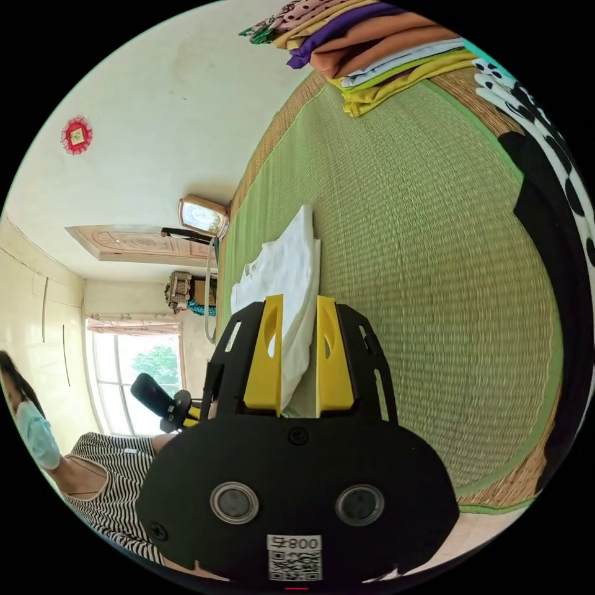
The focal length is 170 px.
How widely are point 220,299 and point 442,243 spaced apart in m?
1.451

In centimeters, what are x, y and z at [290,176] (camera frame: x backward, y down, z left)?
(-44.0, -37.5, 1.7)

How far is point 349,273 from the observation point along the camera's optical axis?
0.246 metres

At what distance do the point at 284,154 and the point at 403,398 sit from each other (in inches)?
28.36

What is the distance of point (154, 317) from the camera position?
2993 millimetres

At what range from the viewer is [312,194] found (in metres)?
0.334

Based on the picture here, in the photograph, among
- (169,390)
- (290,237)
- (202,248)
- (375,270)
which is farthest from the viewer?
(169,390)

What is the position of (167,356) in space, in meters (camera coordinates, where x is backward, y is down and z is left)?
(-3.161, 1.198, 2.877)

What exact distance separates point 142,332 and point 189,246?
7.714 ft

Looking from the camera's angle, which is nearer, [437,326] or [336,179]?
[437,326]

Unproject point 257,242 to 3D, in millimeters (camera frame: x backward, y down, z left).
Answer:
(-641, -232, 149)

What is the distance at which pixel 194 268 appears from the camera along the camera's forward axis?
8.720 feet

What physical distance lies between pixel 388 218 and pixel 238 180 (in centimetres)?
126.0

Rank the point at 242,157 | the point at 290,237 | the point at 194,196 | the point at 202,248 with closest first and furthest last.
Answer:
the point at 290,237
the point at 242,157
the point at 194,196
the point at 202,248

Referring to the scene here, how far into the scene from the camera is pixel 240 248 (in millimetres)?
876

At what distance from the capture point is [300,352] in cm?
29.9

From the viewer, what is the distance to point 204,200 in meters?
1.127

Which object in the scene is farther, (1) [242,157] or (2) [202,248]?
(2) [202,248]

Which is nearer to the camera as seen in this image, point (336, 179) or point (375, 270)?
point (375, 270)

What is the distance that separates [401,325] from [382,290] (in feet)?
0.164

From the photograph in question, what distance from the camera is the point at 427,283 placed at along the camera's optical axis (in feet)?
0.494

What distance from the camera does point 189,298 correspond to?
112.54 inches

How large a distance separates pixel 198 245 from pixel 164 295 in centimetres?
196.3
